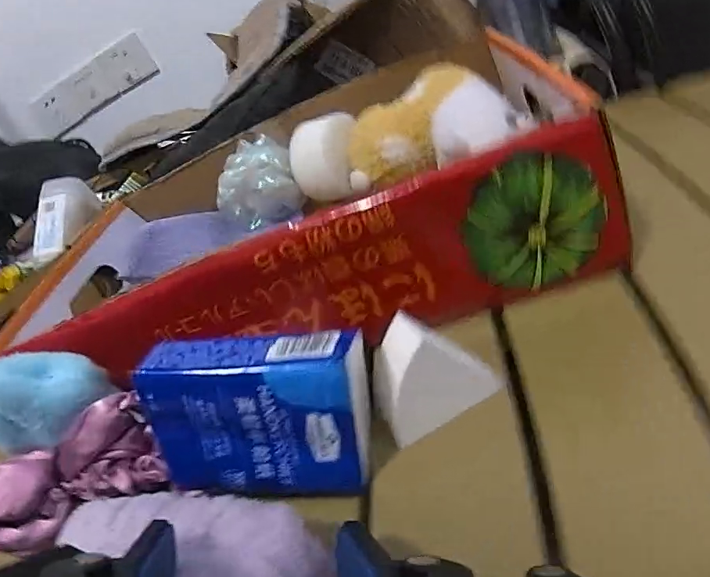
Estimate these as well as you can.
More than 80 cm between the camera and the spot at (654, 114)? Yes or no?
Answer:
no
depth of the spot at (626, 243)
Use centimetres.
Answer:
That's 22.0 cm.
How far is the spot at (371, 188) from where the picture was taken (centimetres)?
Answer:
Close to 37.8 cm.
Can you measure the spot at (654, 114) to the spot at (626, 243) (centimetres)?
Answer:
They're about 18.2 cm apart.
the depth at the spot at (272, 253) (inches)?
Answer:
Roughly 9.0 in.
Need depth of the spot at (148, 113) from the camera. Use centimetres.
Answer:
I'd estimate 97.5 cm.
